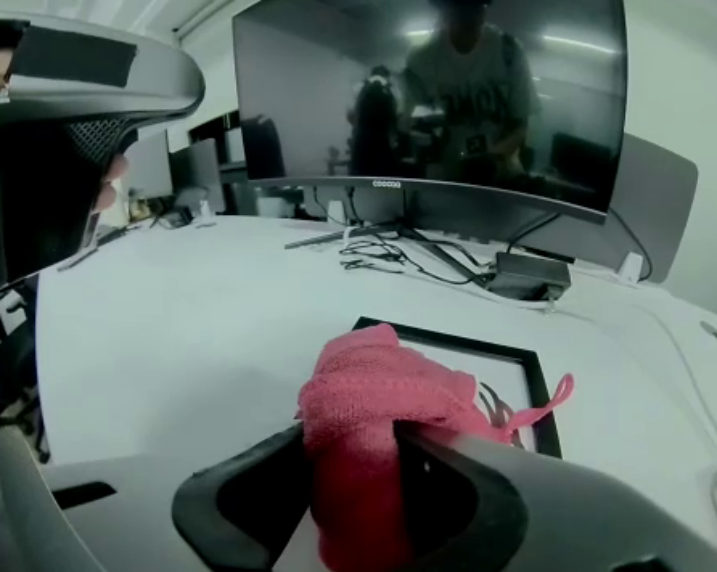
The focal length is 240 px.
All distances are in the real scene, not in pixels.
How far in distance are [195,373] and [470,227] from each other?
1.513 feet

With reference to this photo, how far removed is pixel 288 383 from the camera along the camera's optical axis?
16.1 centimetres

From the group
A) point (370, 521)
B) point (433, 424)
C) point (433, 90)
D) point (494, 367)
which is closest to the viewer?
point (370, 521)

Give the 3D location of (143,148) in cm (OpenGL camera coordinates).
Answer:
(-78.0, 52.4, -65.2)

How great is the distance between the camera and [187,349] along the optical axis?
0.616ft

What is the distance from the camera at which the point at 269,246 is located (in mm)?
429

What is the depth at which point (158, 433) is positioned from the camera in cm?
11.5

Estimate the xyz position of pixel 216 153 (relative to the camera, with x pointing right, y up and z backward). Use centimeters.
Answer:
(-42.7, 41.1, -63.0)

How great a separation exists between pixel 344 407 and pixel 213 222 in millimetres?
757

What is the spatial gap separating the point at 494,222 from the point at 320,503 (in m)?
0.461

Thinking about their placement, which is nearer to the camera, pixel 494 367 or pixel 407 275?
pixel 494 367

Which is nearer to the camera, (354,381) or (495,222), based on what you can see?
(354,381)

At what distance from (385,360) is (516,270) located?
8.36 inches

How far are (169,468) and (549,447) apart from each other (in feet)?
0.739

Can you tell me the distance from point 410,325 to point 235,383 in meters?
0.157

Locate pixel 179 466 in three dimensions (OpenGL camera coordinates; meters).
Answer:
(-0.104, -0.104, -0.099)

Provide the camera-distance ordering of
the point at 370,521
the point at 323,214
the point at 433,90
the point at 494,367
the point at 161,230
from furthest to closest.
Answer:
1. the point at 161,230
2. the point at 323,214
3. the point at 433,90
4. the point at 494,367
5. the point at 370,521

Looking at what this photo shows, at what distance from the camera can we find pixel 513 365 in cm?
16.2

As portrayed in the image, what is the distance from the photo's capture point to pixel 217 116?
0.934 metres

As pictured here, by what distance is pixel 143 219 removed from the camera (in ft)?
2.951

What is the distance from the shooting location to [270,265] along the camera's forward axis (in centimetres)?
35.1

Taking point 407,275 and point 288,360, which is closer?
point 288,360

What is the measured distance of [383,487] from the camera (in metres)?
0.069
